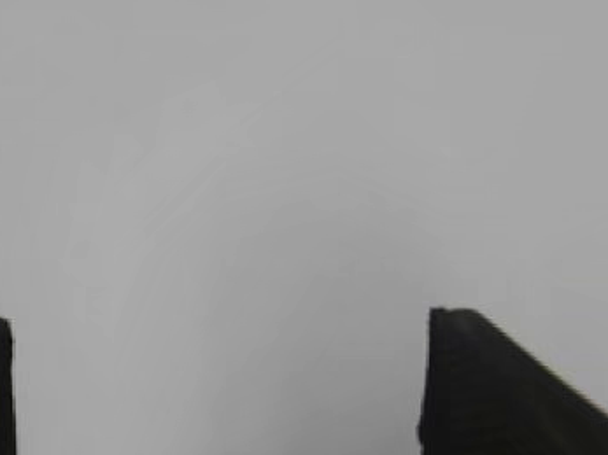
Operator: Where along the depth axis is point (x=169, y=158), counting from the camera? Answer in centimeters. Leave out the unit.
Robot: 42.9
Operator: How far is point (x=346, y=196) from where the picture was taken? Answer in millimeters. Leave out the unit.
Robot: 421
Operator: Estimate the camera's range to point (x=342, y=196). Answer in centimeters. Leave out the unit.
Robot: 42.1
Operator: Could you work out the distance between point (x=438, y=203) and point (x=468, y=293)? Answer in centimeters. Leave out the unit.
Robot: 4.9
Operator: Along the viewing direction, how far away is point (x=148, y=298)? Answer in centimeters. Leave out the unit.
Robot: 38.5
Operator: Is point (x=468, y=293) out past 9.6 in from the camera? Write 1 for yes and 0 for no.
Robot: 1
